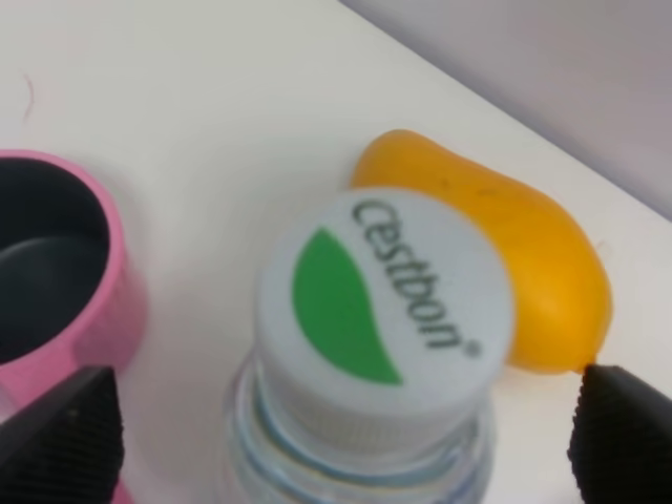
Determine whether the surface at column 382, row 101 or the surface at column 546, row 447 is closer to the camera.

the surface at column 546, row 447

Tell me how far it is between the surface at column 88, row 104 and the surface at column 382, row 101.

about 152 mm

Which is farther out, the surface at column 177, row 134 or the orange-yellow fruit at pixel column 525, row 264?

the surface at column 177, row 134

Give the 3D distance separating the surface at column 370, row 100 and the orange-yellow fruit at pixel column 525, row 264.

about 151 mm

How far off is the surface at column 370, row 100 from whoever took this picture?

about 345 mm

For this photo, is the surface at column 617, row 91 or the surface at column 24, row 166 closer to the camera?

the surface at column 24, row 166

The surface at column 617, row 91 from the surface at column 177, row 134, distance?

about 213 mm

